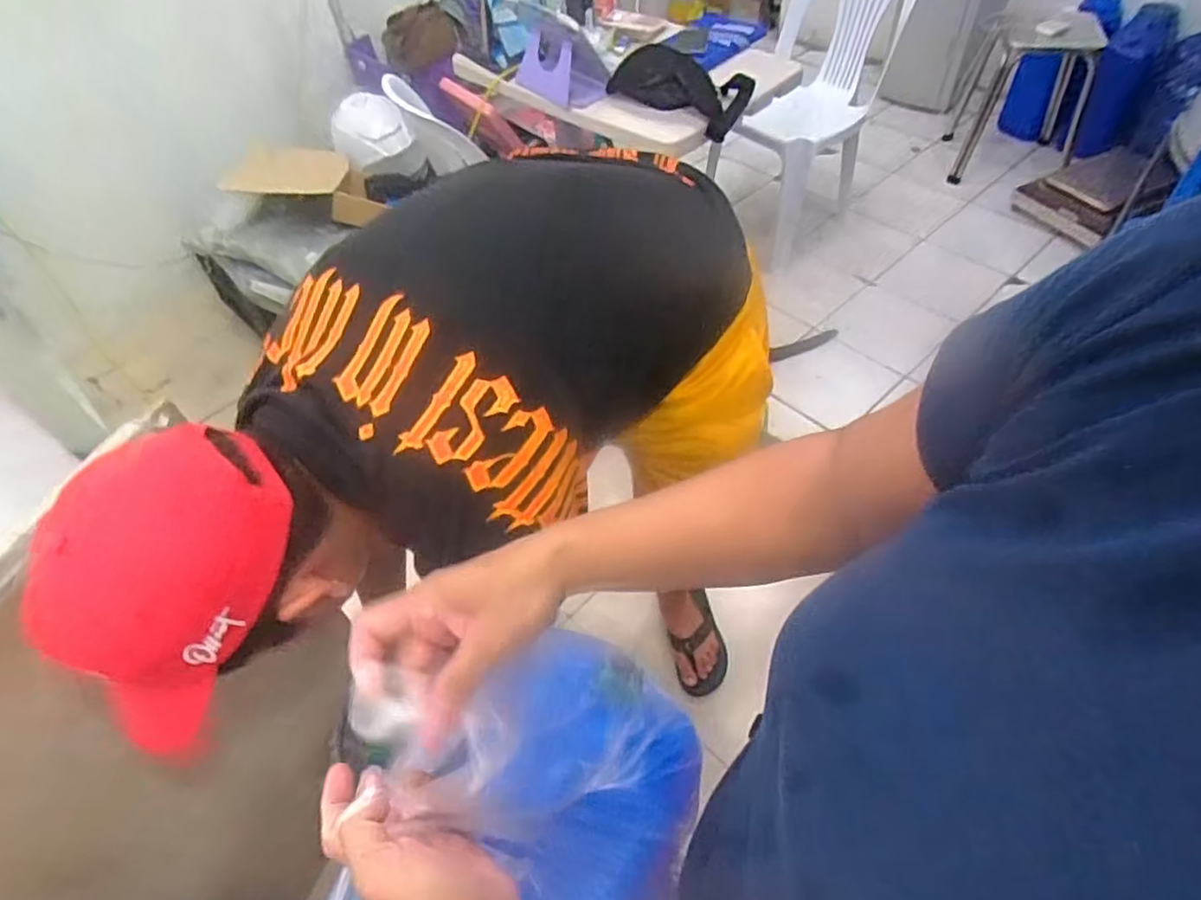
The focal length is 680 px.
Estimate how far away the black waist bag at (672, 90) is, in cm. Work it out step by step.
Endpoints: (623, 60), (742, 114)
Real size ≈ 27.3 cm
Size in the image = √((742 − 623)² + (114 − 60)²) = 131 px
Distance = focal length × real size / size in the image = 680 × 27.3 / 131 = 141.7 cm
